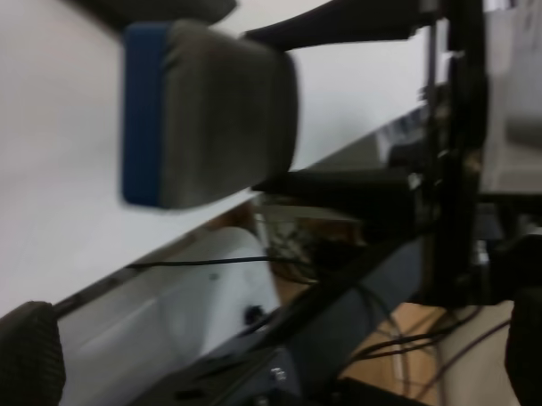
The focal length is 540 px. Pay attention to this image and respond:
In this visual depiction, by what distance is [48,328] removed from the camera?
4.48 inches

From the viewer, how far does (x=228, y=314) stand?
667mm

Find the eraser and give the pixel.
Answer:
[202,112]

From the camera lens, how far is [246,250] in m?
0.69

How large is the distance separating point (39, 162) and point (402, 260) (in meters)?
0.41

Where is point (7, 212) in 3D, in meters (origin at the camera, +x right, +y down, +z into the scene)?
(-0.156, 0.006, 0.325)

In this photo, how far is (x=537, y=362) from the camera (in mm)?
108

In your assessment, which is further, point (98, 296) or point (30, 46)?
point (98, 296)

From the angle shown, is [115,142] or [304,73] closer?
[115,142]

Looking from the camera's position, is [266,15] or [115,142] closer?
[115,142]

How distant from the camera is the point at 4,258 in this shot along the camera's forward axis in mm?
325

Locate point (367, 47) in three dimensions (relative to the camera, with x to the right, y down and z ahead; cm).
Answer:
(10.3, -16.6, 58.3)

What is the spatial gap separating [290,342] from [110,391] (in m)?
0.21

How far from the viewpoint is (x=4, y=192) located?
0.32 metres

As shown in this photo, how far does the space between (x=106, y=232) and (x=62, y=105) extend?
0.09 metres

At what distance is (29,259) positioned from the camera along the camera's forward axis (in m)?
0.34

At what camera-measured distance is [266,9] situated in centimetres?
47.4

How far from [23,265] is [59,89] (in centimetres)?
11.2
